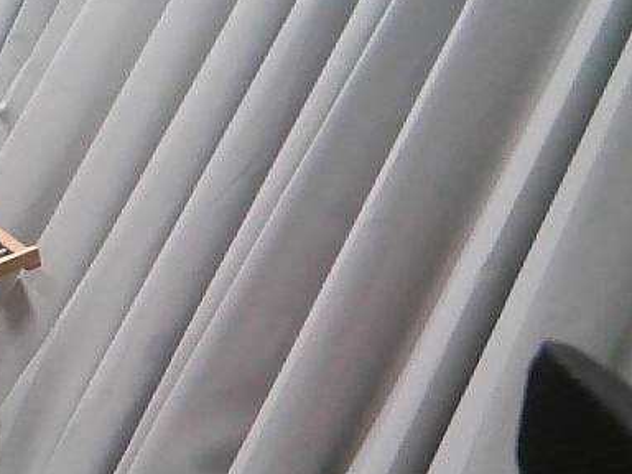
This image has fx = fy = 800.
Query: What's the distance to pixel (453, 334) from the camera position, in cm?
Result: approximately 67.1 centimeters
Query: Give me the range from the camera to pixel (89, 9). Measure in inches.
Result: approximately 44.1 inches
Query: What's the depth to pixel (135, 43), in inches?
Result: approximately 42.5 inches
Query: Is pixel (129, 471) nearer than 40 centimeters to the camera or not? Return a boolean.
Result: false
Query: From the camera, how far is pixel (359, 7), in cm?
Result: approximately 82.9 centimeters
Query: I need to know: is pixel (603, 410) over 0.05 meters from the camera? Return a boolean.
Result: true
